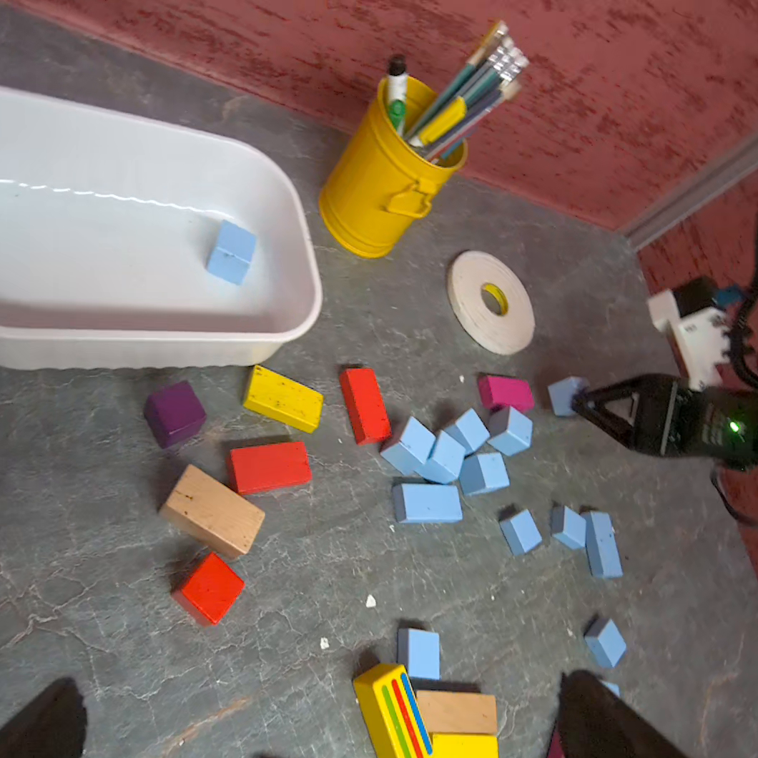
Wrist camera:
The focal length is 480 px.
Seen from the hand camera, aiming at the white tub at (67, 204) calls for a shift up.
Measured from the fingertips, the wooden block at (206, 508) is 221 millimeters away.
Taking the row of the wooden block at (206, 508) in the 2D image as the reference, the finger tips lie below it.
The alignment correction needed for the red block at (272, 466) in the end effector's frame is 36 millimeters left and 96 millimeters down.
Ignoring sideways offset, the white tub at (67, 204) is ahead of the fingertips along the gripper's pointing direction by 329 millimeters.
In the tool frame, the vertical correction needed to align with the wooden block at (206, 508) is 93 millimeters down.
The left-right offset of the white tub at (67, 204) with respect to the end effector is 190 millimeters left.
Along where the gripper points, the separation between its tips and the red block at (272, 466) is 238 millimeters.
